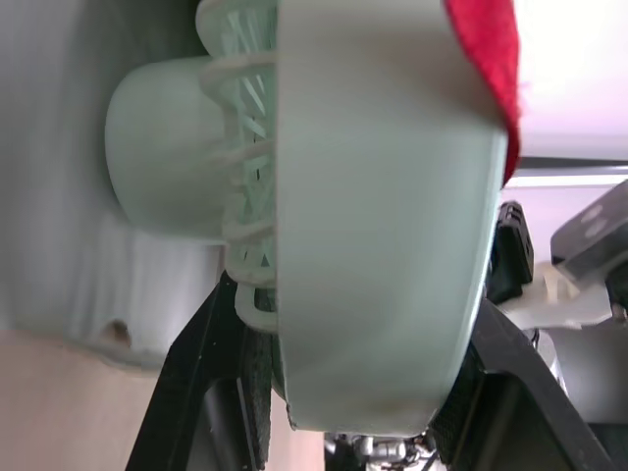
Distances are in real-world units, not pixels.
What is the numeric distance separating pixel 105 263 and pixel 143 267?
0.045 feet

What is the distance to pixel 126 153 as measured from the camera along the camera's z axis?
0.278ft

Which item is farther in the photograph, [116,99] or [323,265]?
[116,99]

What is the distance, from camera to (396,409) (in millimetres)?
61

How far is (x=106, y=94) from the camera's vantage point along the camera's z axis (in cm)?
9.2

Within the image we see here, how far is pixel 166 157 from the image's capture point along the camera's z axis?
8.4 centimetres

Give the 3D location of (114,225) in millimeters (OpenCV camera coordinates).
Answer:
(-50, -2, 96)

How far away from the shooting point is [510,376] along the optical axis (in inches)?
2.21

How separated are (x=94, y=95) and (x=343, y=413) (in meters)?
0.087

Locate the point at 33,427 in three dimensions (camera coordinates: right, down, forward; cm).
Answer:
(-5.6, 3.9, 7.6)

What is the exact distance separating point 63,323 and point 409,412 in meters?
0.073

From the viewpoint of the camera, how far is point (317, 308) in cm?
5.2

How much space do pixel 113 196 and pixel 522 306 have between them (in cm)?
15.4

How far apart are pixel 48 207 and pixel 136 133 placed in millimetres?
23

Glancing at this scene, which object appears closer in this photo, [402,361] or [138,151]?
[402,361]

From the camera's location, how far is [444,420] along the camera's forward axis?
0.208ft

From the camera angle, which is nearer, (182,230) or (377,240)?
(377,240)

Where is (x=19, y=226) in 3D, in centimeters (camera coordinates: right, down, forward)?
(-5.4, -0.1, 7.0)

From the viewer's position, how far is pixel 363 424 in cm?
6.5

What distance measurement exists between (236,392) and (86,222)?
0.058 m

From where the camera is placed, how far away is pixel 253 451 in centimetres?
6.3
